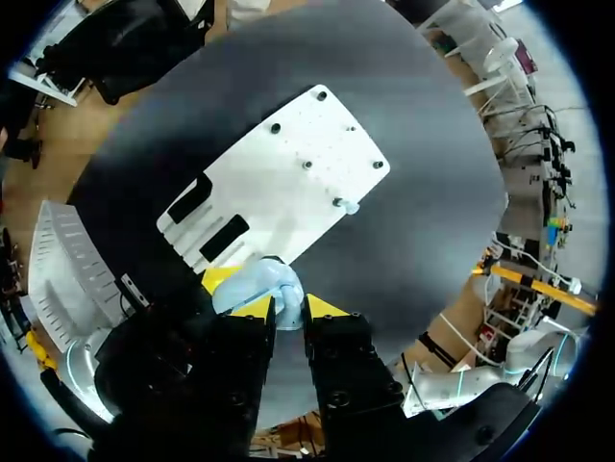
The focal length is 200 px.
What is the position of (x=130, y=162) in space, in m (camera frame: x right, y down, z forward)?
(-0.241, -0.090, 0.212)

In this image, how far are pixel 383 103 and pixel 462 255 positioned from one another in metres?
0.34

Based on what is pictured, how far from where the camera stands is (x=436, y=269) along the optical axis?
0.31 m

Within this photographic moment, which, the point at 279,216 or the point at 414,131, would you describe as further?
the point at 414,131

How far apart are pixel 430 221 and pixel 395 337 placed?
228mm

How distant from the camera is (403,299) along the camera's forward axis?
30.6cm

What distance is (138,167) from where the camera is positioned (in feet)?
0.71

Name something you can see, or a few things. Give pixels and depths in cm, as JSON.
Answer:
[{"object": "board", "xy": [289, 173], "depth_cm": 24.4}, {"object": "case", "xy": [255, 287], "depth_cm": 10.3}]

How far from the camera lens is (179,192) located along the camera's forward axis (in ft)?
0.76

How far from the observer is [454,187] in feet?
0.98

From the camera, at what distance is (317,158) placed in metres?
0.25

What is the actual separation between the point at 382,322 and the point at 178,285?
0.34 m

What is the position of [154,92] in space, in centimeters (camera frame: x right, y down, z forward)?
(-21.7, -20.1, 20.4)

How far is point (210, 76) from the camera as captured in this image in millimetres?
217

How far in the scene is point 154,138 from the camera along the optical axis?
21.5 cm

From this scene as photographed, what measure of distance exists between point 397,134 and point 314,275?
250 mm

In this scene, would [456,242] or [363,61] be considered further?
[456,242]
